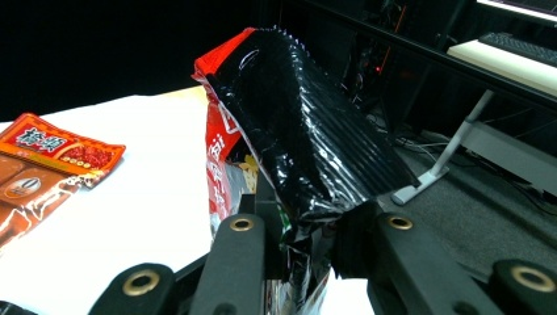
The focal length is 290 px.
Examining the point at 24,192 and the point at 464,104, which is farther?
the point at 464,104

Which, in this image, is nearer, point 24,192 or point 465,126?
point 24,192

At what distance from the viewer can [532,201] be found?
1.62 metres

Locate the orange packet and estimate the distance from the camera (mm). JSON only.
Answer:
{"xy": [46, 171], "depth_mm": 391}

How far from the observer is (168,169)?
1.491ft

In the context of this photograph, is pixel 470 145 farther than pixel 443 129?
No

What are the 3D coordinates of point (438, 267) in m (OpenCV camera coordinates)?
(0.032, 0.022, 0.057)

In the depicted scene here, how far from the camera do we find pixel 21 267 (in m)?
0.31

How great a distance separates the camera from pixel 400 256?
0.197 ft

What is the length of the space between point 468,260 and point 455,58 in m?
0.89

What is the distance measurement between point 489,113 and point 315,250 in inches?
73.20

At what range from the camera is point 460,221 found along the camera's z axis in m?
1.41

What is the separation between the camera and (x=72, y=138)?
46.1 centimetres

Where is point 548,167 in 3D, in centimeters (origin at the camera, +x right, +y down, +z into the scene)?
(119.4, 4.4, 125.3)

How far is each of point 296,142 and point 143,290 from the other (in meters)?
0.05

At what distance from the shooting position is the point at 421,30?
5.333ft

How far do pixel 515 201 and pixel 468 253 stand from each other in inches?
24.37

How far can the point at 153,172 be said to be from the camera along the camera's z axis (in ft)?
1.46
